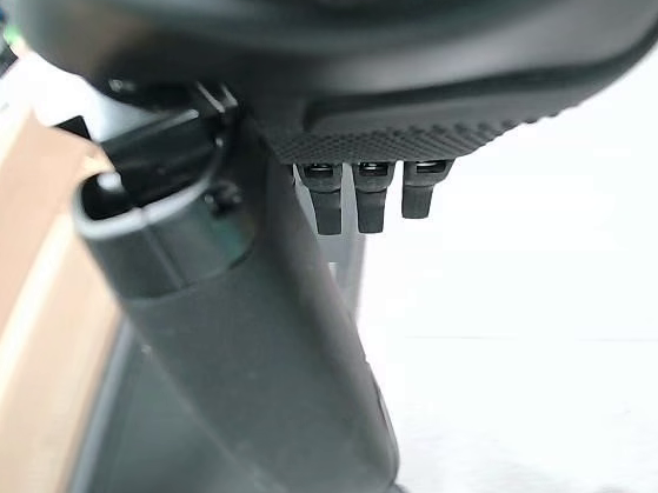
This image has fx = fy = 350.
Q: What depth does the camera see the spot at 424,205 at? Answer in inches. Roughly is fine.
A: About 6 in.
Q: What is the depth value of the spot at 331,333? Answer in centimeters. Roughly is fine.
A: 7 cm or so.
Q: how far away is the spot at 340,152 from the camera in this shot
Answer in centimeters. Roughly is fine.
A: Approximately 8 cm.
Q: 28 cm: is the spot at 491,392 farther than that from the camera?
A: Yes
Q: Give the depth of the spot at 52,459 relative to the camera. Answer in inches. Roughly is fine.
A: I'd say 12 in.
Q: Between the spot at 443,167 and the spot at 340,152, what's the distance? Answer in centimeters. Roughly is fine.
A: Around 4 cm.
